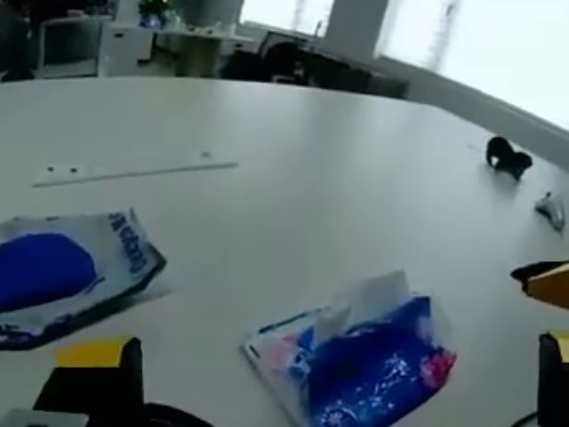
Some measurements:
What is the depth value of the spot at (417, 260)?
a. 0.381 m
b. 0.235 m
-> a
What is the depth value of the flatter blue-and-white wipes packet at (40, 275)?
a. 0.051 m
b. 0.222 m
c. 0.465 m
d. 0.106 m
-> b
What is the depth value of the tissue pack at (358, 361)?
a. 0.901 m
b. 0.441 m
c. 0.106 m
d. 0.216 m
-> d
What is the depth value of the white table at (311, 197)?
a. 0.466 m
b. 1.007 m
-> a
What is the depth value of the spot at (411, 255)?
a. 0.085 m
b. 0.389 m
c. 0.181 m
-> b
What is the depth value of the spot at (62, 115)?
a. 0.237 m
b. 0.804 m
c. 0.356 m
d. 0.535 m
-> d
